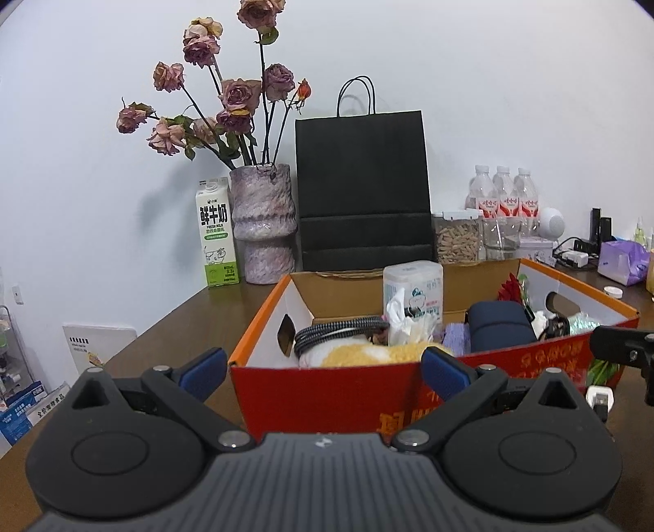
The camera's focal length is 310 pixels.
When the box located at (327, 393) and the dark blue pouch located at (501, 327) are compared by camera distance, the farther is the dark blue pouch.
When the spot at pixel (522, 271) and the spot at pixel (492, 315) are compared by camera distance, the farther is the spot at pixel (522, 271).
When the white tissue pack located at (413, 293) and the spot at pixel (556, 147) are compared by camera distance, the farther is the spot at pixel (556, 147).
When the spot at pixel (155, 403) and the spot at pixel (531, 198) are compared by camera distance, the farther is the spot at pixel (531, 198).
